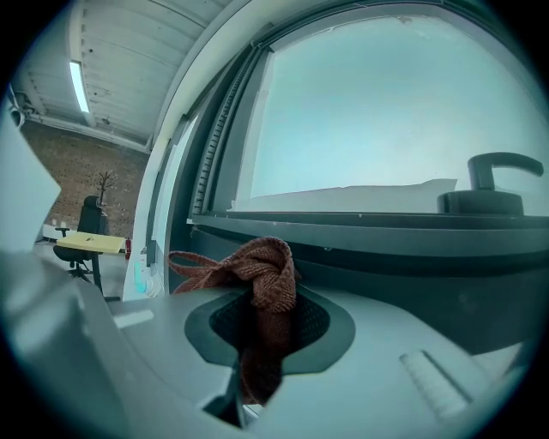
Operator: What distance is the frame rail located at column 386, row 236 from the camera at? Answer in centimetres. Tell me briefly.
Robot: Depth: 5.9 centimetres.
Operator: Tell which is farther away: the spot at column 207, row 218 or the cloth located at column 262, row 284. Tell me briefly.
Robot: I'd go with the spot at column 207, row 218.
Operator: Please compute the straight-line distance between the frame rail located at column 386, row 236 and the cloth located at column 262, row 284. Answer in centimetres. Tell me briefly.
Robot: That's roughly 7.8 centimetres.
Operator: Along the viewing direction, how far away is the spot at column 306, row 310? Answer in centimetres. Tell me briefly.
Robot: I'd say 6.5 centimetres.
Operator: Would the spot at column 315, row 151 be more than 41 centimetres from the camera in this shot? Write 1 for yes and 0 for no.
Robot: 0
